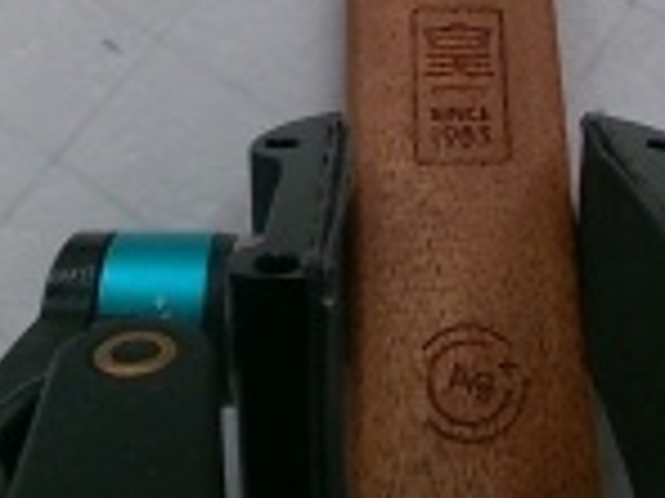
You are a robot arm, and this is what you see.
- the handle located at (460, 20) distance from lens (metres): 0.097
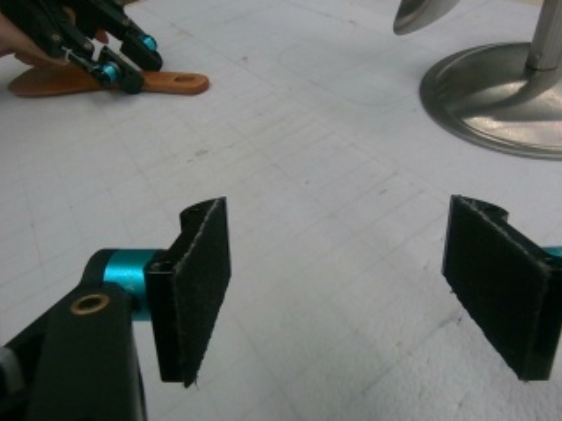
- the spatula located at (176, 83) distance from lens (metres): 0.331
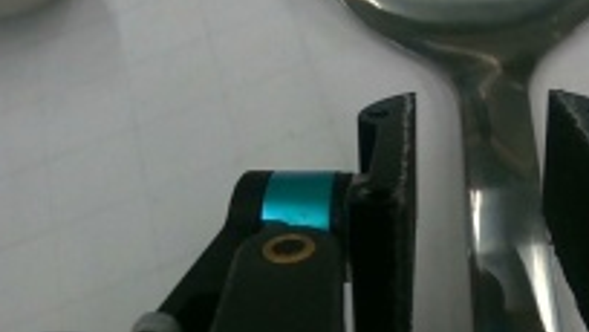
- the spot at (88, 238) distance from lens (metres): 0.162
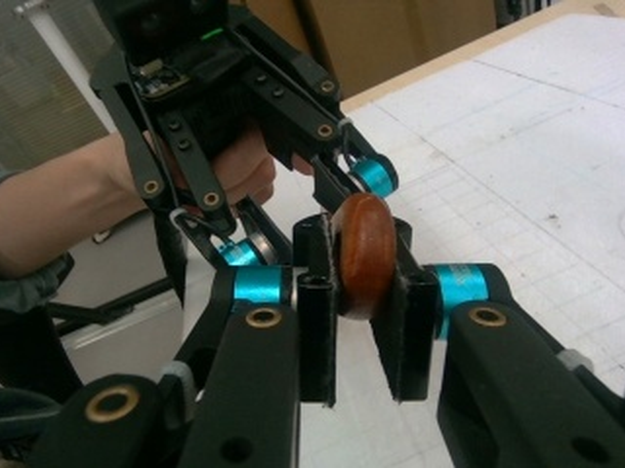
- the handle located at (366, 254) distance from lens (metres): 0.086
